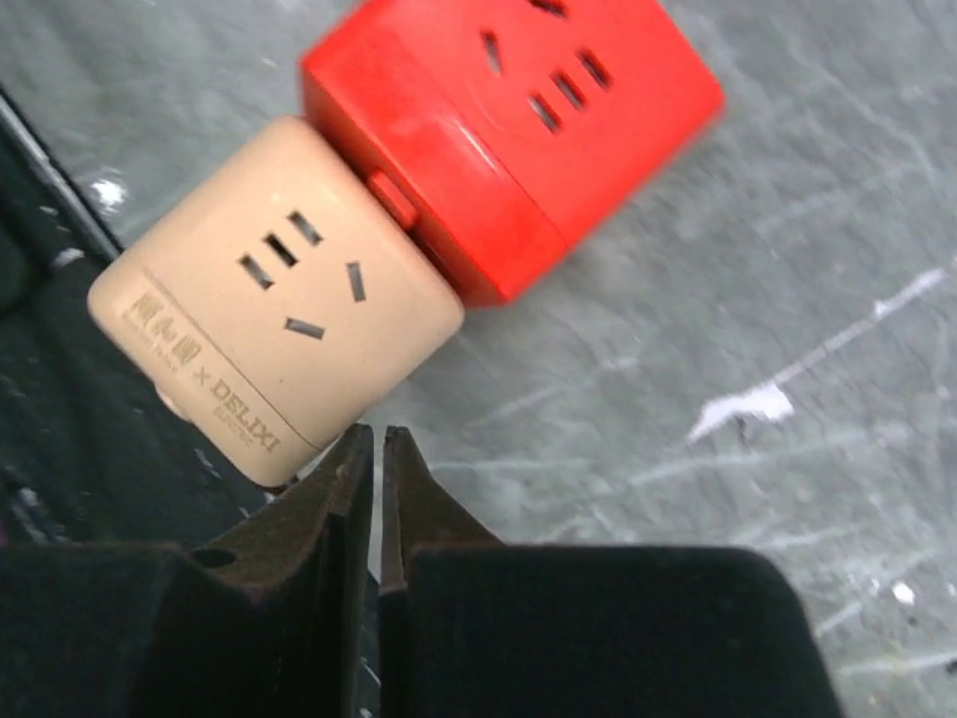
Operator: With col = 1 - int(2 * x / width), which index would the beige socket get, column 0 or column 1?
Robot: column 1
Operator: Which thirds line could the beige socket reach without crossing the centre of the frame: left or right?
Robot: left
